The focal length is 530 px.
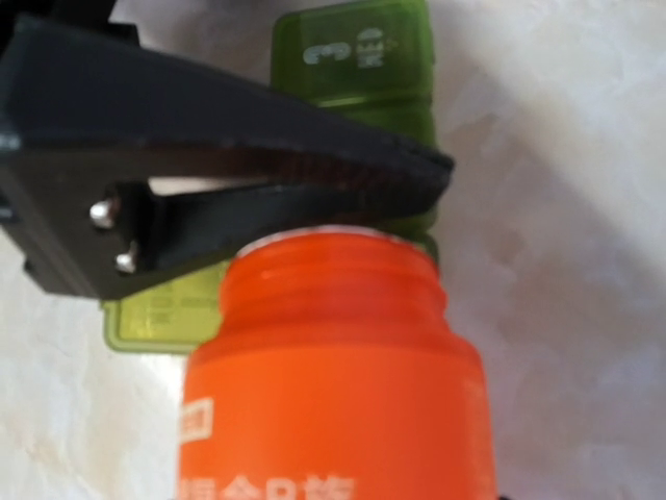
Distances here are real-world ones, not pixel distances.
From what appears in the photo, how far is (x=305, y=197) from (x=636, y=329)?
0.086 m

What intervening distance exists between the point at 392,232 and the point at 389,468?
6.1 cm

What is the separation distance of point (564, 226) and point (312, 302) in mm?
81

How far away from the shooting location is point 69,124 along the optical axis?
0.208ft

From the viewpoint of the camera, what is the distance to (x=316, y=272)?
79 millimetres

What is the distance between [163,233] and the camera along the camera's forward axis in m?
0.111

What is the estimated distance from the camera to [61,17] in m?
0.106

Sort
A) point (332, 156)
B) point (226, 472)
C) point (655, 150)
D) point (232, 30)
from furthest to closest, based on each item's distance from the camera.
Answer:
point (232, 30) > point (655, 150) > point (332, 156) > point (226, 472)

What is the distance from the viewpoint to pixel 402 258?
8.4 cm

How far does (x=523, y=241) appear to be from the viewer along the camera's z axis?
129 millimetres

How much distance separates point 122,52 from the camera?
0.070m

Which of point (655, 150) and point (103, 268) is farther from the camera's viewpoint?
point (655, 150)

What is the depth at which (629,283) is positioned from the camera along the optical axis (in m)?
0.119

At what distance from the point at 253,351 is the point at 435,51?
4.22 inches

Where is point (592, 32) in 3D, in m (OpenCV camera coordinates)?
(0.071, -0.059, 0.128)

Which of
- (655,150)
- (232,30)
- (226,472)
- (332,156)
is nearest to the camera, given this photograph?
(226,472)

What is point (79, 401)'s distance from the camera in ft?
0.545

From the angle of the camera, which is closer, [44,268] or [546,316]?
[44,268]

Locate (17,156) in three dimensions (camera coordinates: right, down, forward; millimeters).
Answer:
(-40, -12, 62)

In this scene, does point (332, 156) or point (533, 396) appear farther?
point (533, 396)

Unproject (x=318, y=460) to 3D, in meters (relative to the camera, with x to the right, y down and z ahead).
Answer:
(-0.001, 0.025, 0.061)

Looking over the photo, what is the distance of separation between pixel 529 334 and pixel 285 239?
0.243 feet
